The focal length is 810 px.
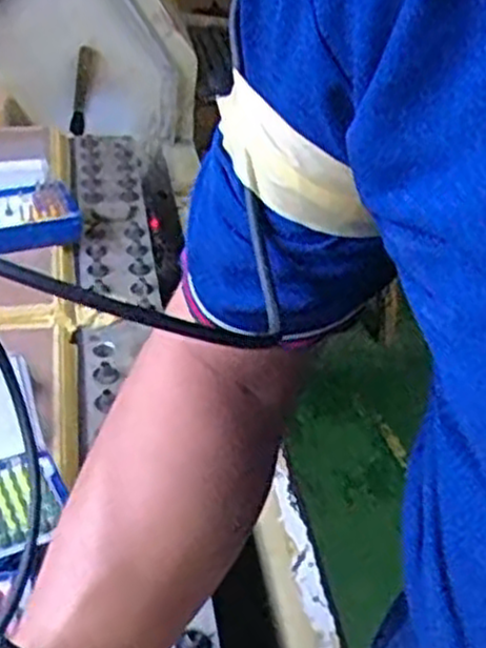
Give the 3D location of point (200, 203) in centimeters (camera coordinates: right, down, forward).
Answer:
(-1.9, -5.4, 36.3)

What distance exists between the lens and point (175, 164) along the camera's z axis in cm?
115.0

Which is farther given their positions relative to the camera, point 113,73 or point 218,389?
point 113,73

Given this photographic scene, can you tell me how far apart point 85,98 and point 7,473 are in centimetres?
73.7

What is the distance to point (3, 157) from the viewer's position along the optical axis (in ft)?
3.096

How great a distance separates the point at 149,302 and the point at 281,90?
20.06 inches

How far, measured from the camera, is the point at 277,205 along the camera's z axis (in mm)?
312

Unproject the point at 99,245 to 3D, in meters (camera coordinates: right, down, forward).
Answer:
(-0.152, -0.083, 0.846)

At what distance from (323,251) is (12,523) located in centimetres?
31.0

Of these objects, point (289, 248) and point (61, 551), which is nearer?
point (289, 248)

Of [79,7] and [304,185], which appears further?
[79,7]

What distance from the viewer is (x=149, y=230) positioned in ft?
2.877

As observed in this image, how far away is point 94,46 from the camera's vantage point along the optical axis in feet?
3.640

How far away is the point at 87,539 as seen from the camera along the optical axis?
35.8 centimetres

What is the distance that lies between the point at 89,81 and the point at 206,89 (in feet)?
0.574

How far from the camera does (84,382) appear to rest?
67.0 centimetres

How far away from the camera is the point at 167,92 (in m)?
1.151

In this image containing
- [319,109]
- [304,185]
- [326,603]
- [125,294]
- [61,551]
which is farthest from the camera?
[125,294]

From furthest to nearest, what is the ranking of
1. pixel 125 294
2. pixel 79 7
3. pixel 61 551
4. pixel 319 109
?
pixel 79 7
pixel 125 294
pixel 61 551
pixel 319 109

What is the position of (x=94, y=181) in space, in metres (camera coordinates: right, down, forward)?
(-0.179, -0.171, 0.959)

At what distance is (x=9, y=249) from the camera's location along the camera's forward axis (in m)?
0.783

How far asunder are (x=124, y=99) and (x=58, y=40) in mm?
124

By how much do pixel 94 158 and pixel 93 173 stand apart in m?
0.038
